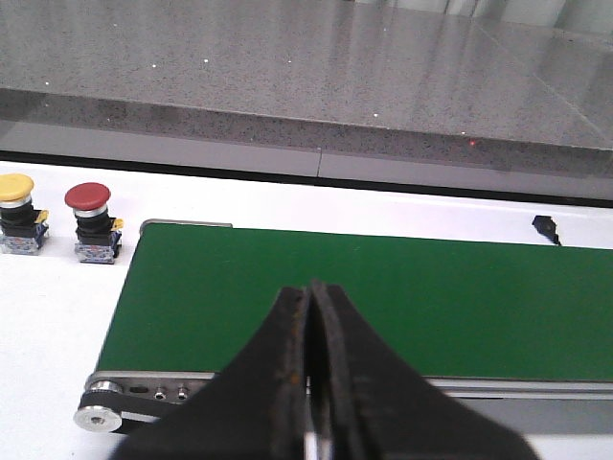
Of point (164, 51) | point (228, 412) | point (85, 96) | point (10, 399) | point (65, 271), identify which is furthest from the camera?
point (164, 51)

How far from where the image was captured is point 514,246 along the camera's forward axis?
0.46m

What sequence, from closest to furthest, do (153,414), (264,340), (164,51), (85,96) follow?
1. (264,340)
2. (153,414)
3. (85,96)
4. (164,51)

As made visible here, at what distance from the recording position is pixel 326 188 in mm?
628

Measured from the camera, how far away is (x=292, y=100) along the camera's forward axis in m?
0.61

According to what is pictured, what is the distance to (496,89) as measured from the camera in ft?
2.41

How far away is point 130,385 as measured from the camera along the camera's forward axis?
11.87 inches

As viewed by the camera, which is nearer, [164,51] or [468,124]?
[468,124]

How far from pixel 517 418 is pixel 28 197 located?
470 mm

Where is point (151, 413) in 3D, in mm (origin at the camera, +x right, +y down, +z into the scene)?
(-95, 126, 291)

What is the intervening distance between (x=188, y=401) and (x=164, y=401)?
0.886 ft

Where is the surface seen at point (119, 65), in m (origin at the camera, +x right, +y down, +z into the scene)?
(-0.247, -0.188, 0.622)

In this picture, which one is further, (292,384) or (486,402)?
(486,402)

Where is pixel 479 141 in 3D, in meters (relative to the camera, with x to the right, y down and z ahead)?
(0.216, -0.085, 0.593)

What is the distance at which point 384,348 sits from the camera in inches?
3.36

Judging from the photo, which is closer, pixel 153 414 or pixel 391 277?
pixel 153 414

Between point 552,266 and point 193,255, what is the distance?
1.076ft

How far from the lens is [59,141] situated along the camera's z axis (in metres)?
0.58

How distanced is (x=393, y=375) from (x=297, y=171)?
55.4 centimetres

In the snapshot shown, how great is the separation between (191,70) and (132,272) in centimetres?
35.9

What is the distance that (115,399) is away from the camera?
0.940ft

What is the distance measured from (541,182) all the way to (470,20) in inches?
23.92

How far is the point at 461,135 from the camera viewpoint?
0.59m
